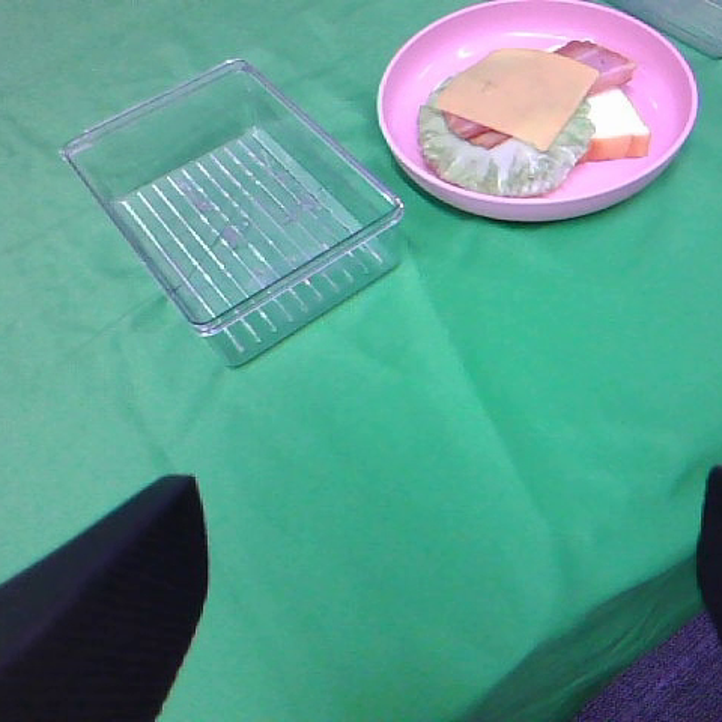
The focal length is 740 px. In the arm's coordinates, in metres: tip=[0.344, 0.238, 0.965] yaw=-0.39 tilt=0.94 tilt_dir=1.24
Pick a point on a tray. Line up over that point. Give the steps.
Tray: at (235, 211)
Where the gripper would land: (474, 703)
Error right in the picture ≈ -0.154 m
Error up in the picture ≈ 0.289 m
Picture right, in the arm's axes = (cos(yaw), sin(yaw)) = (cos(-0.39), sin(-0.39)) = (0.925, -0.380)
Picture up, in the arm's axes = (-sin(yaw), cos(yaw)) = (0.380, 0.925)
Move = error right * picture right + error up * picture up = -0.154 * (0.925, -0.380) + 0.289 * (0.380, 0.925) = (-0.033, 0.326) m
Goal = tip + move = (0.344, 0.238) + (-0.033, 0.326) = (0.311, 0.564) m
Distance to move = sqrt((-0.033)^2 + 0.326^2) = 0.328 m
Lined up before the move (within 0.02 m)? 0.328 >= 0.02, so no
